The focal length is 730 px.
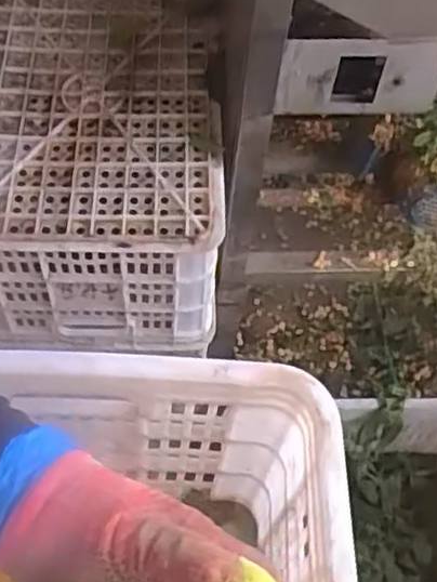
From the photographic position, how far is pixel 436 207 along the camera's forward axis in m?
1.136

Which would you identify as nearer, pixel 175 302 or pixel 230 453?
pixel 230 453

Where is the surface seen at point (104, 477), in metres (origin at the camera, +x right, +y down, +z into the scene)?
(-0.055, 0.088, 0.354)

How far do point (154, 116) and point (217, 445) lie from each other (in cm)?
53.1

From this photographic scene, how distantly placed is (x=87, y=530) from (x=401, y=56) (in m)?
0.684

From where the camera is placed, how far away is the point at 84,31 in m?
1.056

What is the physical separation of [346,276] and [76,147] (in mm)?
479

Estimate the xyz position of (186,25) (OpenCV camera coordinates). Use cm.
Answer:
(-4.7, -38.9, 104.8)

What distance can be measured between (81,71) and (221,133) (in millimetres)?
220

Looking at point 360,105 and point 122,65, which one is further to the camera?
point 122,65

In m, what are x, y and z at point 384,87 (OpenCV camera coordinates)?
(0.199, -0.246, 0.879)

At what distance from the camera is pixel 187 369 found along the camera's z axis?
0.489 metres

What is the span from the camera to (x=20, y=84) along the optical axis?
0.984 m

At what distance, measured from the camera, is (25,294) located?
96.5 centimetres

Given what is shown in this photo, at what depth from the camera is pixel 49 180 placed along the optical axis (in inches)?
36.06

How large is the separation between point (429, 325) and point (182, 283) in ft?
2.863

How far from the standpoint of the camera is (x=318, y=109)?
893mm

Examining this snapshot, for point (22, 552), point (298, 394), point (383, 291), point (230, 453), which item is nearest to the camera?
point (22, 552)

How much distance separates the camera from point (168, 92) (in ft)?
3.255

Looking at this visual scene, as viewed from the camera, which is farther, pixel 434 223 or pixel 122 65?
pixel 434 223

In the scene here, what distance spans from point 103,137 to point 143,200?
0.114 metres

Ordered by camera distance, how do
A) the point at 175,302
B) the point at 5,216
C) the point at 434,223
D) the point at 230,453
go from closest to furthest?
the point at 230,453, the point at 5,216, the point at 175,302, the point at 434,223

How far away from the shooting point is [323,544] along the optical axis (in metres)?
0.437
